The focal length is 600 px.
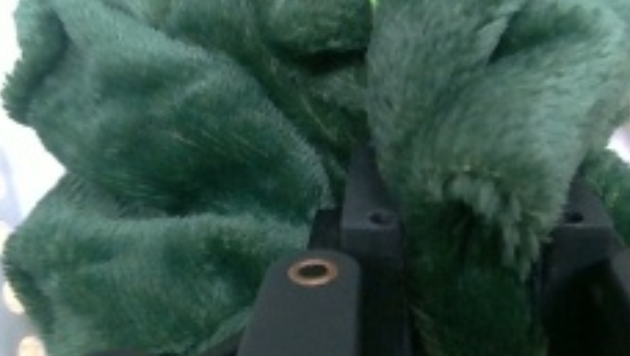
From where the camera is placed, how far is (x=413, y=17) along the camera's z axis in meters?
0.079

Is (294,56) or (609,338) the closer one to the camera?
(609,338)

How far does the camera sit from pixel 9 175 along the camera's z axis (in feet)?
0.532

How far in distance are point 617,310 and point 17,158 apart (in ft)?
0.495

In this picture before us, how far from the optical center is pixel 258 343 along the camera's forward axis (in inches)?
2.49

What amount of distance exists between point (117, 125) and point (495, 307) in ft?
0.222

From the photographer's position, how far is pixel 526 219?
0.072m

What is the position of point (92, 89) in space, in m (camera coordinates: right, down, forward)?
(-0.038, -0.015, 0.108)

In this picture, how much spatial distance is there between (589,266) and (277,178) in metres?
0.055

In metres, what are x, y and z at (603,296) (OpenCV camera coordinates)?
(0.036, 0.015, 0.071)

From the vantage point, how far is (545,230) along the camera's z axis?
0.073 meters

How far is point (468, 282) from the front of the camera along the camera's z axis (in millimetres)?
78

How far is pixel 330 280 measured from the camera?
0.240ft

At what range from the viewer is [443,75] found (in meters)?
0.077

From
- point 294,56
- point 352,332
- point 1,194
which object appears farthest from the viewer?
point 1,194

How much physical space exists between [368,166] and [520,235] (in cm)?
2.8

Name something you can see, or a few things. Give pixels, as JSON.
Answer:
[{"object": "toy", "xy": [261, 89]}]

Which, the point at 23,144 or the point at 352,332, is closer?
the point at 352,332
